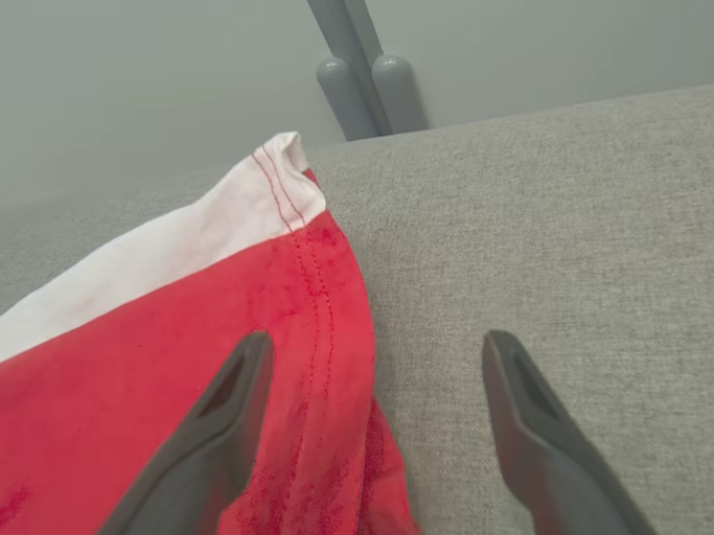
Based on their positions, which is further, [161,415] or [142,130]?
[142,130]

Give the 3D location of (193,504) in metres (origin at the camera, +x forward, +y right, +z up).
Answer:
(0.068, -0.022, -0.032)

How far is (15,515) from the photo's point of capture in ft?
0.53

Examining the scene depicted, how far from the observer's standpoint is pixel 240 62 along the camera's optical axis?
23.17 inches

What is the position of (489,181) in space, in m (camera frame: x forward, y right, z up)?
(0.210, 0.054, 0.035)

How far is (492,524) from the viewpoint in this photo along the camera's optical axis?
0.414 feet

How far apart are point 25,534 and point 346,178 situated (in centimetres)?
18.4

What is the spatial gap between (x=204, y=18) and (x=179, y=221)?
0.45 meters

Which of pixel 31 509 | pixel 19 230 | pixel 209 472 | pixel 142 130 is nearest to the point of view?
pixel 209 472

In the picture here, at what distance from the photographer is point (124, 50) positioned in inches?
23.72

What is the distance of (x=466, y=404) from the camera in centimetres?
14.9

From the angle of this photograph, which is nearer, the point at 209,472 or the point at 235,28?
the point at 209,472

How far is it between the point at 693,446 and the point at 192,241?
6.25 inches

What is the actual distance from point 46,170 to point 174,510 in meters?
0.89

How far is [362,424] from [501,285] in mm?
70

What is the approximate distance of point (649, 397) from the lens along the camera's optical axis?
0.13m

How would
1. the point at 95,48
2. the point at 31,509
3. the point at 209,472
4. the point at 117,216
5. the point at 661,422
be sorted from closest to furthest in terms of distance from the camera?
the point at 209,472 < the point at 661,422 < the point at 31,509 < the point at 117,216 < the point at 95,48

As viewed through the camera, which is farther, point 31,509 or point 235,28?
point 235,28

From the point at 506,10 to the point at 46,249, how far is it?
1.366 ft

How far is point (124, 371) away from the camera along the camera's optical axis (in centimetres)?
17.5

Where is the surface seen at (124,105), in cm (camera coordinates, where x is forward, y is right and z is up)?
(67.1, -29.6, 20.6)

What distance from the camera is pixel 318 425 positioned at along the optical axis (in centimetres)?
13.5

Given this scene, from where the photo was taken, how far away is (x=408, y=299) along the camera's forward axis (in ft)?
0.60
